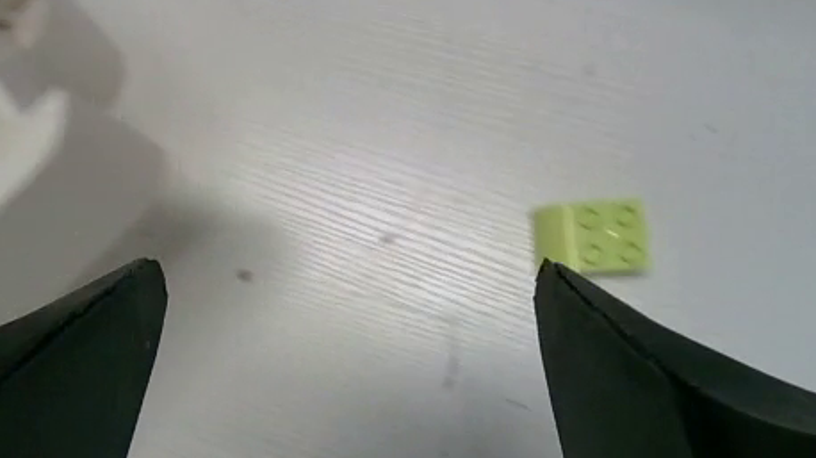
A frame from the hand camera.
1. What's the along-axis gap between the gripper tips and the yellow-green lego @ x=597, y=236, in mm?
104
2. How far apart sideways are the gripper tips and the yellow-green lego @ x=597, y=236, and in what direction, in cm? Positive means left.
-10.4
